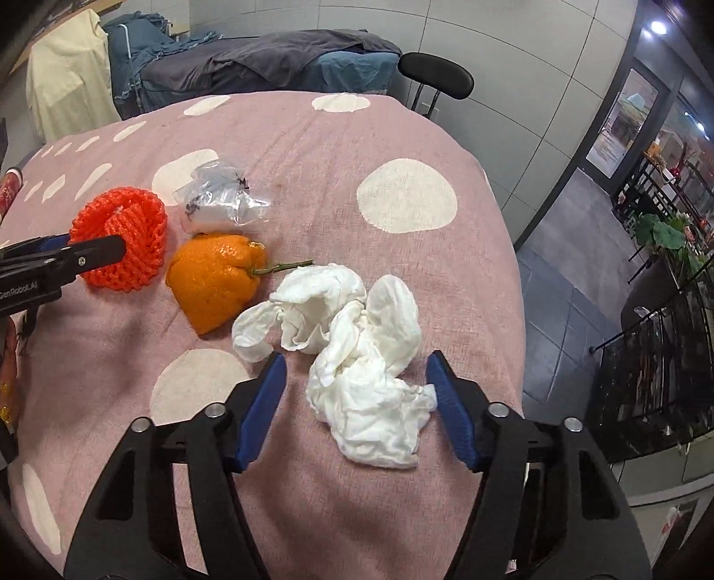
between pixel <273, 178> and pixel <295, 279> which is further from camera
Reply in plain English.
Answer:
Of the pair pixel <273, 178> and pixel <295, 279>, the one farther out is pixel <273, 178>.
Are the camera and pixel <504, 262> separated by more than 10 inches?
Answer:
no
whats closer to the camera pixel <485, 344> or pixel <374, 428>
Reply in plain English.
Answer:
Between pixel <485, 344> and pixel <374, 428>, the one more in the foreground is pixel <374, 428>.
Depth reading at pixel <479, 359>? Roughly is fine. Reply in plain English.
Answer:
Pixel <479, 359> lies at roughly 5 inches from the camera.
